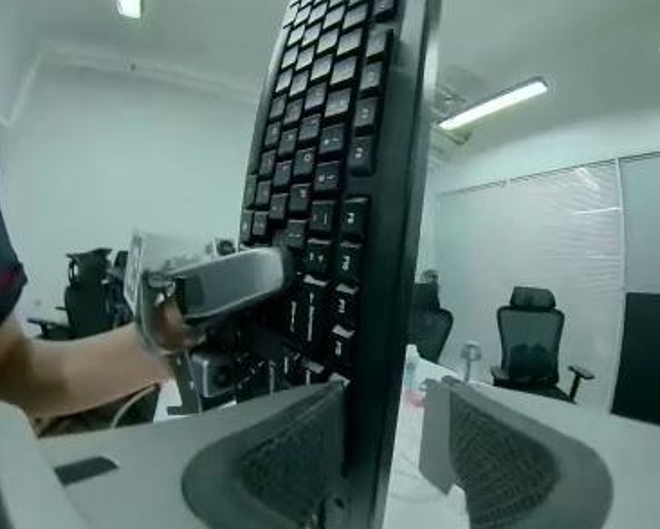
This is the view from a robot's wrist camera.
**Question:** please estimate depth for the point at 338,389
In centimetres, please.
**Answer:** 10.7 cm.

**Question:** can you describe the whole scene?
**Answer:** a black keyboard stands on end in front of the camera, with a gripper's textured jaws at the bottom and a person's arm with another gripping device on the left. behind it is a white table with a few small items on it, and some black office chairs. the room has pale walls, blinds and bright ceiling lights.

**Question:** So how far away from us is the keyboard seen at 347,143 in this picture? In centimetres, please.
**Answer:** 11.8 cm.

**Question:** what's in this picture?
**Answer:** a black keyboard is held upright between grippers over a white table in an office.

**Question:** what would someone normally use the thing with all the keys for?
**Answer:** typing on a computer

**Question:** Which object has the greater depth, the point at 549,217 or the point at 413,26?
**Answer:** The point at 549,217.

